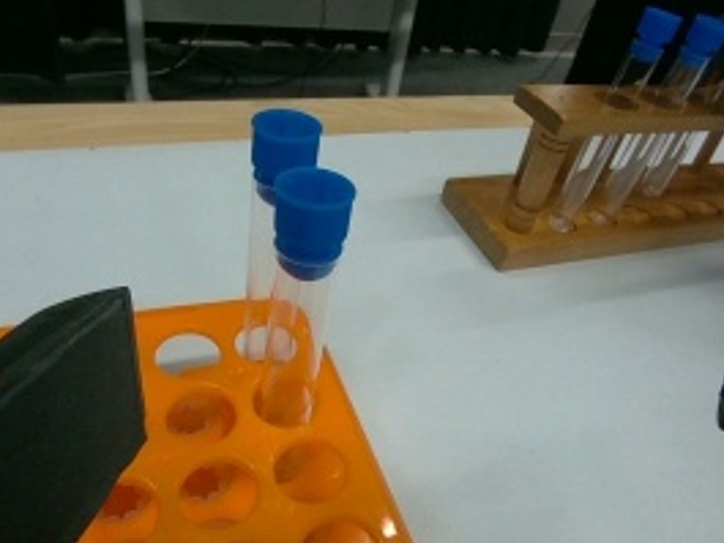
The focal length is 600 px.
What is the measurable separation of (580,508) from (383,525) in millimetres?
101

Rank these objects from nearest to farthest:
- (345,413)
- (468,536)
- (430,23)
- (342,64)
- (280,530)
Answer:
(280,530) < (345,413) < (468,536) < (342,64) < (430,23)

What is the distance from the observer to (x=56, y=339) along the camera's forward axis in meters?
0.070

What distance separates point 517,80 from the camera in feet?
7.909

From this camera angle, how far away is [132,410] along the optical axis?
83 millimetres

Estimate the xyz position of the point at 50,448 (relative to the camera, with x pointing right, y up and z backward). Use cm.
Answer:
(-3.5, -2.0, -6.6)

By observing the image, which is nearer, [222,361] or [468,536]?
[222,361]

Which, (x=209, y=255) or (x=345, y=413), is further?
(x=209, y=255)

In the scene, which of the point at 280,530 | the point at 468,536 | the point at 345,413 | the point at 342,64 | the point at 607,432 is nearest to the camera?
the point at 280,530

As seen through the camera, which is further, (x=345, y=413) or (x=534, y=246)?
(x=534, y=246)

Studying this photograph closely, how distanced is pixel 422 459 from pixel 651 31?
211mm

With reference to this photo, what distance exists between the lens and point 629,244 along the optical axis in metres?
0.334

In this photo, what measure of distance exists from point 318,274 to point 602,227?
249 millimetres

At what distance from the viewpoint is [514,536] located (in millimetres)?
193

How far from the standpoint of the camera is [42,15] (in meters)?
1.391

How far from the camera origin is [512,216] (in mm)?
306

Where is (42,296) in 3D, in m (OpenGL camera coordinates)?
(-0.130, -0.010, -0.242)

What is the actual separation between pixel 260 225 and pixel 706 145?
361mm

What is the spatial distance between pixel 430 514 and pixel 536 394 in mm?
77

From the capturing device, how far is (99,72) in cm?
183.8

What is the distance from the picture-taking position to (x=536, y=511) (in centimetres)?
20.1

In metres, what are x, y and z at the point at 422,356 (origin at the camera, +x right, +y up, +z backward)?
(0.026, -0.036, -0.250)

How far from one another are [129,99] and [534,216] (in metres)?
1.598
